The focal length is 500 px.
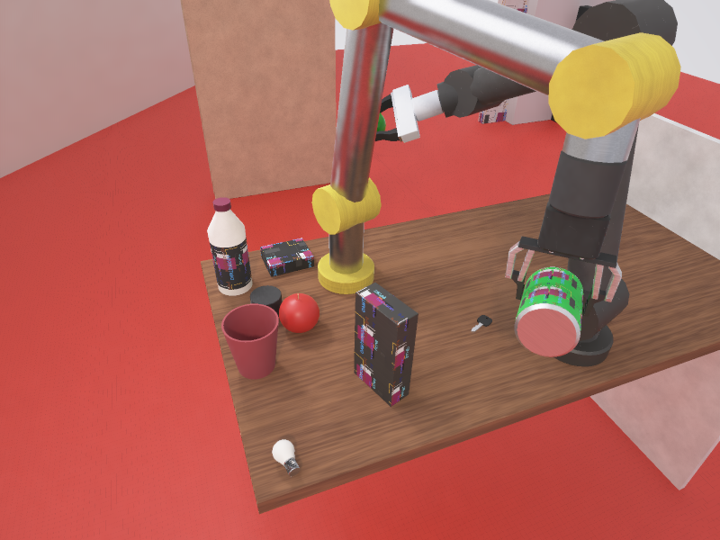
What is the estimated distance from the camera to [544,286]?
0.616m

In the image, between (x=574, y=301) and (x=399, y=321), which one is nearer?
(x=574, y=301)

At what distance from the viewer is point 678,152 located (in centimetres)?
113.4

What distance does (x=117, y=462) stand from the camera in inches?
53.49

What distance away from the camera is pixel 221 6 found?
2052 millimetres

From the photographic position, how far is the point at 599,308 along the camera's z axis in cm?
76.6

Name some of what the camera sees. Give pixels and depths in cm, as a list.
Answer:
- bottle [229, 250]: 90.2 cm
- bulb [286, 456]: 66.1 cm
- cup [252, 328]: 81.7 cm
- can [550, 312]: 57.5 cm

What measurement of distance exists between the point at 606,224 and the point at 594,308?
25.4cm

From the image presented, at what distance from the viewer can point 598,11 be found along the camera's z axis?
59.9 centimetres

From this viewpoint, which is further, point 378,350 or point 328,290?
point 328,290

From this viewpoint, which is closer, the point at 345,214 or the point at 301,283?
the point at 345,214

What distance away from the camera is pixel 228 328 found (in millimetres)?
779

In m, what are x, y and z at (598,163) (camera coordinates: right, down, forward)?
(0.244, -0.109, 0.509)

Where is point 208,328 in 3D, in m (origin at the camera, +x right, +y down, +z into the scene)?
(-0.546, 0.209, 1.788)

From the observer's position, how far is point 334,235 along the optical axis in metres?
0.925

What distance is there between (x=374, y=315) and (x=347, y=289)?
10.73 inches

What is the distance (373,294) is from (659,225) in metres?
0.881

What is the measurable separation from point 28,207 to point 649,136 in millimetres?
2642
